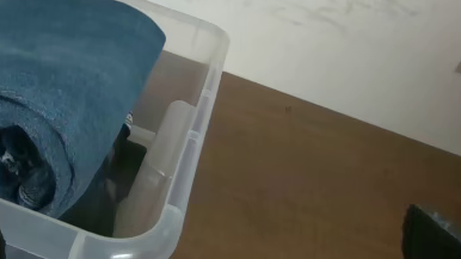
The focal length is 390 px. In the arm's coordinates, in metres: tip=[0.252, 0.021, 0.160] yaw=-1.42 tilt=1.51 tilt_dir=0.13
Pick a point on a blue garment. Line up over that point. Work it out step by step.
Blue garment: at (29, 56)
Going straight down, the gripper lands: below the image
Offset right in the image ≈ -0.083 m
Offset up in the image ≈ 0.138 m
Image right, in the arm's axes = (cos(yaw), sin(yaw)) = (cos(-1.42), sin(-1.42)) = (0.150, -0.989)
Image up, in the arm's axes = (-sin(yaw), cos(yaw)) = (0.989, 0.150)
Move = offset right · image right + offset up · image up = -0.083 · (0.150, -0.989) + 0.138 · (0.989, 0.150) = (0.124, 0.103) m
Target = tip + move = (0.252, 0.021) + (0.124, 0.103) = (0.376, 0.124) m
Length of the move = √(0.124² + 0.103²) = 0.161 m
Lined up before moving (within 0.02 m)? 0.161 ≥ 0.02, so no
